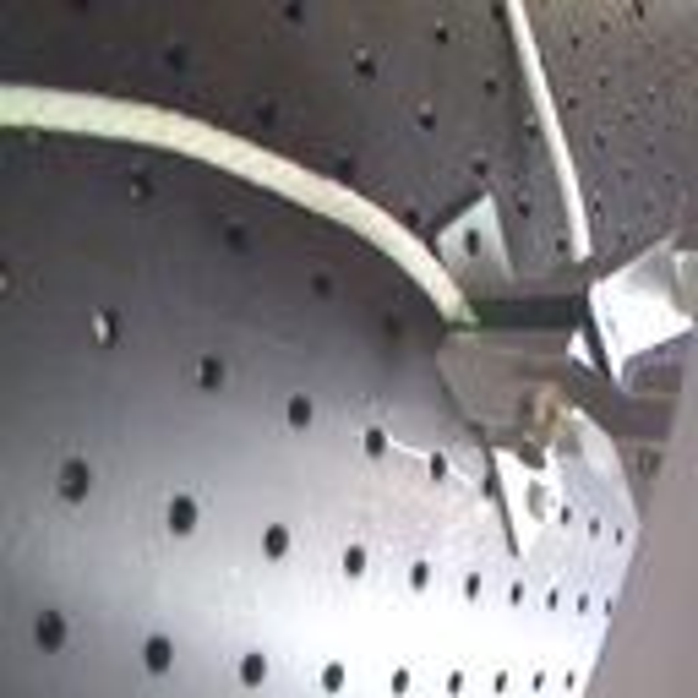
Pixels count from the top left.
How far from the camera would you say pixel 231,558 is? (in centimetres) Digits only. 12.8
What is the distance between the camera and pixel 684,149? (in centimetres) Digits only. 29.2
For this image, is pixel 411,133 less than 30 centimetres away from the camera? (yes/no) yes
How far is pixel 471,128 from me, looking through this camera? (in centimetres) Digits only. 17.9
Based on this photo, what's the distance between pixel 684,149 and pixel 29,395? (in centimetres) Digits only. 33.3
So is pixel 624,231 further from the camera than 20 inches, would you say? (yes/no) no
